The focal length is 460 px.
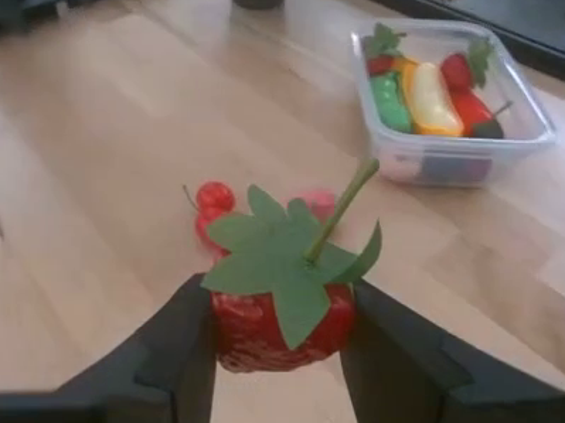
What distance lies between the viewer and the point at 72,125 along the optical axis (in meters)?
0.381

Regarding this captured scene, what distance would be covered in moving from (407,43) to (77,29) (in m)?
0.353

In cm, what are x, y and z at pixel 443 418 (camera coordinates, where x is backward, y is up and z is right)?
(-6.5, -2.9, 2.2)

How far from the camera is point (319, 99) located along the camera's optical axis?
421 mm

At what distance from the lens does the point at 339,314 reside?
8.5cm

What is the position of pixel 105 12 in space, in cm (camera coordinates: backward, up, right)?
(-52.8, 23.6, -20.9)

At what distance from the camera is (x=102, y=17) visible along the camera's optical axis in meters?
0.519

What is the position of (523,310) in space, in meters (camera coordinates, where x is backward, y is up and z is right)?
(-0.281, -0.058, 0.140)

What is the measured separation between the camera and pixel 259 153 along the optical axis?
0.366m

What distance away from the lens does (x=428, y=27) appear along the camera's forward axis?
0.414 meters

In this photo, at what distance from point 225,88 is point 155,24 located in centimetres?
15.5

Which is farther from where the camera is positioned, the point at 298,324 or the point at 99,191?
the point at 99,191

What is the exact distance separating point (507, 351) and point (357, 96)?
0.251 metres

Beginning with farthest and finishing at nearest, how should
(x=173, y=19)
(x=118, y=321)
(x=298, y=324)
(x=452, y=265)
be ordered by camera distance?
(x=173, y=19) > (x=452, y=265) > (x=118, y=321) > (x=298, y=324)

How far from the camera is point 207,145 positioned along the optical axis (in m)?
0.370

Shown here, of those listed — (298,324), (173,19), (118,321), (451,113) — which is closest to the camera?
(298,324)

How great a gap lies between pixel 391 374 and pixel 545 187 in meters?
0.329

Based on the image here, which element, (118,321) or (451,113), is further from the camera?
(451,113)

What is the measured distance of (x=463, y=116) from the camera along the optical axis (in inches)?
14.15

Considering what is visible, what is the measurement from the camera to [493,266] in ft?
0.990

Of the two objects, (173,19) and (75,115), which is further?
(173,19)

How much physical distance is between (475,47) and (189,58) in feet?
0.857
